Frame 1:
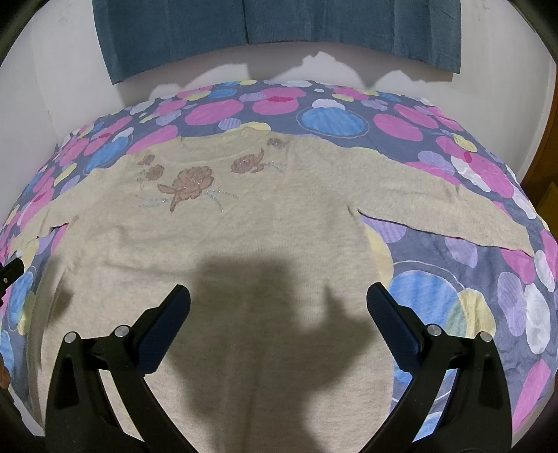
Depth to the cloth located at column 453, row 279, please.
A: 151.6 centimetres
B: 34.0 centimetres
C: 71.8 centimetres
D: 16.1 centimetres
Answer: D
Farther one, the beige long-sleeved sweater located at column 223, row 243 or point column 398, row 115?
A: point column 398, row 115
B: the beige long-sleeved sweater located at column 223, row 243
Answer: A
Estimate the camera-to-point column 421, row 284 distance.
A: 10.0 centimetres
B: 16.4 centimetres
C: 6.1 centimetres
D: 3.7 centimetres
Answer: B
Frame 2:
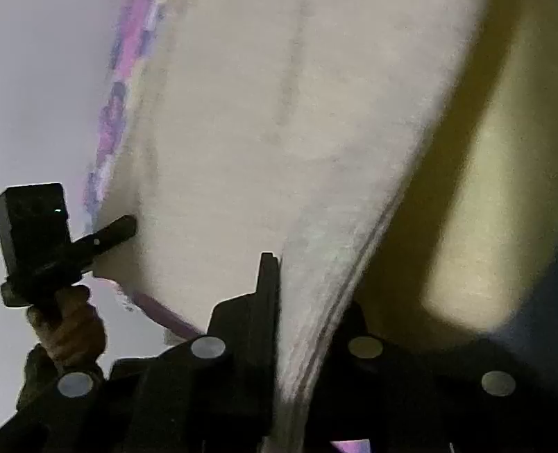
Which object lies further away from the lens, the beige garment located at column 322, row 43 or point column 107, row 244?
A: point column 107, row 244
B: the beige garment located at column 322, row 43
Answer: A
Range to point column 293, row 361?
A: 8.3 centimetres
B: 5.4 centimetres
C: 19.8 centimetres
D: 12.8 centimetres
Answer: A
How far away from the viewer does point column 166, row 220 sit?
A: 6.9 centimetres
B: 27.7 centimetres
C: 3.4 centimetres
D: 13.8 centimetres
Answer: B
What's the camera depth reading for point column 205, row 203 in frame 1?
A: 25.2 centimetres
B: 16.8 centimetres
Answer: A
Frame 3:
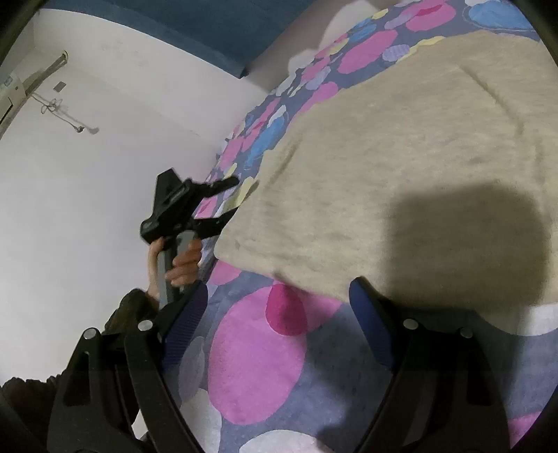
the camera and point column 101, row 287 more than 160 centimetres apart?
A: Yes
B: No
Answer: B
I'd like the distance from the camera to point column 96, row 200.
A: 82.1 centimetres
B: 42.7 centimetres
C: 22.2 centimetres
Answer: A
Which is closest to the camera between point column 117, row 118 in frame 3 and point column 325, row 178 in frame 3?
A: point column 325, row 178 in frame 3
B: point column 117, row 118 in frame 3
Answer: A
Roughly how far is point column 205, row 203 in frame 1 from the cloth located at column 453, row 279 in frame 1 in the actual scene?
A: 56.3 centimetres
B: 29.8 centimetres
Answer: B
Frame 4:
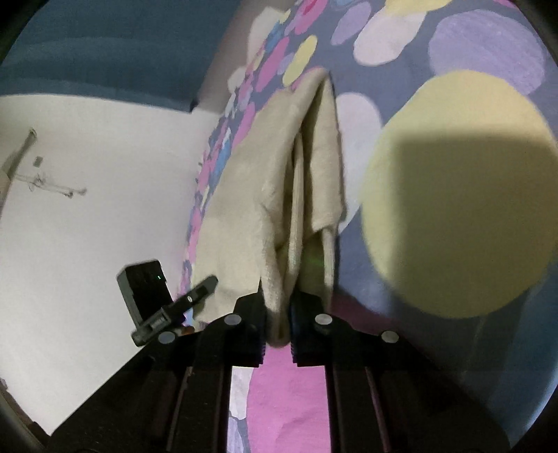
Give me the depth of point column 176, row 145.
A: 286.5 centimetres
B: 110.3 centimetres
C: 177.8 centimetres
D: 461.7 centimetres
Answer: B
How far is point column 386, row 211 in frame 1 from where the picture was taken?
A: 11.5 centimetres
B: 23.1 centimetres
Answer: B
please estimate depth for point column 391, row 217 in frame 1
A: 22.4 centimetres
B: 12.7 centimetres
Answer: A
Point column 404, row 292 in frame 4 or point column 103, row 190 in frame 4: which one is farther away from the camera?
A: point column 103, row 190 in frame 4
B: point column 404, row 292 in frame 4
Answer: A
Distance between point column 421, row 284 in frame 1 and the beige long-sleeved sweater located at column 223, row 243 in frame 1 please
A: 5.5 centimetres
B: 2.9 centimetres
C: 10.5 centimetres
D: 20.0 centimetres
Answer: D
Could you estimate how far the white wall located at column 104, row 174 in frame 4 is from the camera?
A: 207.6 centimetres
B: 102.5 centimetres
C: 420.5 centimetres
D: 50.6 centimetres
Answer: B
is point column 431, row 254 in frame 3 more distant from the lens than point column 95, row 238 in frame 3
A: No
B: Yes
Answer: A
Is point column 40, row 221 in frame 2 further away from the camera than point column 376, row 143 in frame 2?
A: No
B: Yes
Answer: B
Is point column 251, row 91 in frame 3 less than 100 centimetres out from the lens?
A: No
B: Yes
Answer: B
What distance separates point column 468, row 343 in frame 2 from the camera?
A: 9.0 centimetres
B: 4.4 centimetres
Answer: A
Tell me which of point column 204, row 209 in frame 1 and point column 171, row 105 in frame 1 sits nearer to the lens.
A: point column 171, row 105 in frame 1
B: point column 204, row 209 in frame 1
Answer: B
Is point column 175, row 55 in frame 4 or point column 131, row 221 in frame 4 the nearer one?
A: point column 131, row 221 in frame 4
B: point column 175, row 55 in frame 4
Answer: B
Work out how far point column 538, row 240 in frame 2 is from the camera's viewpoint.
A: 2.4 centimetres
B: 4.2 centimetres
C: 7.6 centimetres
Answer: C
